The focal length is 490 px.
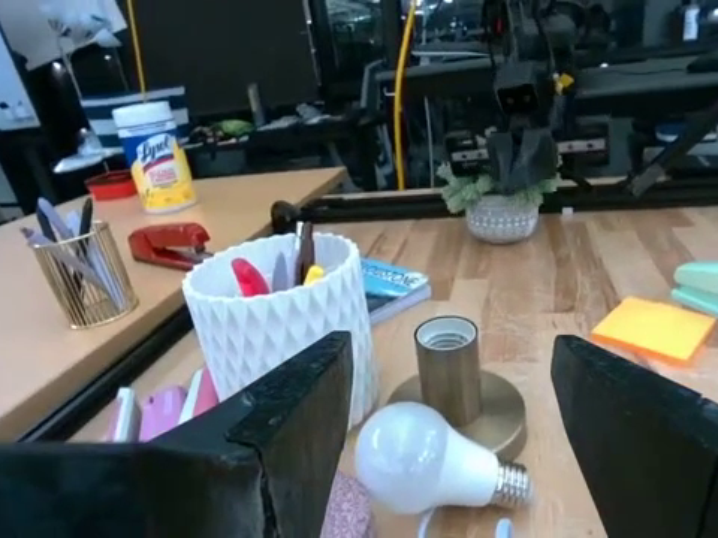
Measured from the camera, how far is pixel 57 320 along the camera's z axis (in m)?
0.61

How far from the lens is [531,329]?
424 millimetres

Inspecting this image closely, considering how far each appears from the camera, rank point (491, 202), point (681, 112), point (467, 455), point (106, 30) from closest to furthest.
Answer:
point (467, 455) → point (491, 202) → point (681, 112) → point (106, 30)

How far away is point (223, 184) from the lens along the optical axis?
1.24 m

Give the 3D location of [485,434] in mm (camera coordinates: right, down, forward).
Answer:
(80, 105, 299)

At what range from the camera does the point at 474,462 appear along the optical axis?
25.1 centimetres

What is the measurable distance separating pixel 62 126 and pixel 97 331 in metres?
4.30

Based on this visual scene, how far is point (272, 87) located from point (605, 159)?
228.2 cm

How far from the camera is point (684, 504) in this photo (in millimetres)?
60

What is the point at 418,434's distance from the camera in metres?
0.24

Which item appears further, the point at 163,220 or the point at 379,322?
the point at 163,220

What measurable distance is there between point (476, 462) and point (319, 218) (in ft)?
2.01

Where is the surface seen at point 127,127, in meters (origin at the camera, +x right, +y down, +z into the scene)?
(-0.453, -0.279, 0.994)

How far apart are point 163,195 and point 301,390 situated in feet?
3.48

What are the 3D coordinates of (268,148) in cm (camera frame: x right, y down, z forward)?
(-42.5, -57.3, 235.7)

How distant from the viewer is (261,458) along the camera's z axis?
58 millimetres

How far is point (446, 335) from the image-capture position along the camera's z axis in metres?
0.31

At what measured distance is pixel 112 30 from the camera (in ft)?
10.67

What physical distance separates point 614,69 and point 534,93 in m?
0.73

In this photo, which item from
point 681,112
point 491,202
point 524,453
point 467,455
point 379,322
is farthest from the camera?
point 681,112

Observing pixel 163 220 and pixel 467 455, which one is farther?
pixel 163 220

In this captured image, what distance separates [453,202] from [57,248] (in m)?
0.45

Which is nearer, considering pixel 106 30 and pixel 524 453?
pixel 524 453
